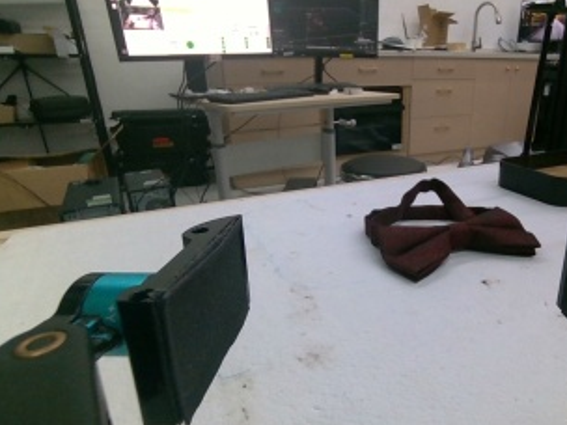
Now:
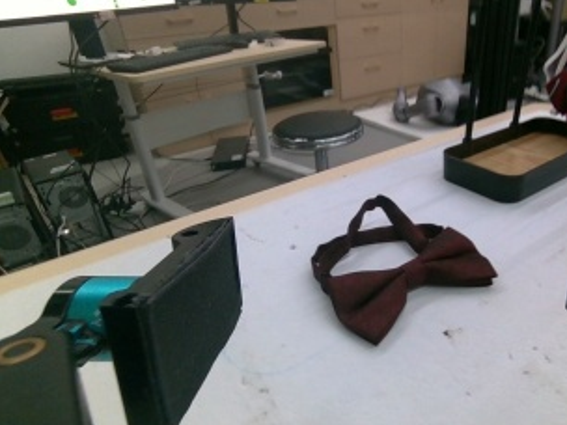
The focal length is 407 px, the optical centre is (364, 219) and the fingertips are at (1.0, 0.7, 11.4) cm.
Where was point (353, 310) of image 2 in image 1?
[398, 253]
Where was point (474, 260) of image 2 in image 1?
[519, 232]
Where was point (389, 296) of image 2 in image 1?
[433, 245]
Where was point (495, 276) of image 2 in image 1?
[538, 247]
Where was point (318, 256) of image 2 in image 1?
[371, 216]
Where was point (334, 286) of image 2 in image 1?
[382, 233]
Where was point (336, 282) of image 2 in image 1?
[385, 230]
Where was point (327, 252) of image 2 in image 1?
[379, 215]
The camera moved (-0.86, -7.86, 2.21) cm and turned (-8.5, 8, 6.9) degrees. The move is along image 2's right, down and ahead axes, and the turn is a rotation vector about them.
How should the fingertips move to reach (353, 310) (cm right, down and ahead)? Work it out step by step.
In image 1: (398, 253)
Lens distortion: small
Without the rotation = (398, 253) rotated by (8.5, -8, -6.9) degrees = (341, 192)
Disparity in y = 192 − 310 = -118 px
Pixels from centre = 192 − 219 = -27 px
Depth = (focal length × move down − pixels from centre × move ahead) ÷ disparity = (407 × (-7.86) − (-27) × 2.21) ÷ (-118) = (-3199.02 − (-59.67)) ÷ (-118) = -3139.35 ÷ (-118) = 26.6 cm
Right of the camera = (x − centre x) × depth ÷ focal length = (353 − 364) × 26.6 ÷ 407 = -0.7 cm
Down from the camera = (y − centre y) × depth ÷ focal length = (310 − 219) × 26.6 ÷ 407 = 5.9 cm
Offset = (right, down, depth) − fingertips = (-0.7, 5.9, 26.6) − (1.0, 0.7, 11.4) = (-1.7, 5.2, 15.2) cm
If I closed now, would that point be between the fingertips? no
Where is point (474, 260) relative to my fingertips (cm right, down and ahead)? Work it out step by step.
In image 1: (519, 232)
Lens distortion: small
Without the rotation = (519, 232) rotated by (8.5, -8, -6.9) degrees = (455, 157)
Disparity in y = 157 − 260 = -103 px
Pixels from centre = 157 − 219 = -62 px
Depth = (focal length × move down − pixels from centre × move ahead) ÷ disparity = (407 × (-7.86) − (-62) × 2.21) ÷ (-103) = (-3199.02 − (-137.02)) ÷ (-103) = -3062 ÷ (-103) = 29.7 cm
Right of the camera = (x − centre x) × depth ÷ focal length = (474 − 364) × 29.7 ÷ 407 = 8.0 cm
Down from the camera = (y − centre y) × depth ÷ focal length = (260 − 219) × 29.7 ÷ 407 = 3.0 cm
Offset = (right, down, depth) − fingertips = (8.0, 3.0, 29.7) − (1.0, 0.7, 11.4) = (7.0, 2.3, 18.3) cm
If I closed now, would that point be between the fingertips? no
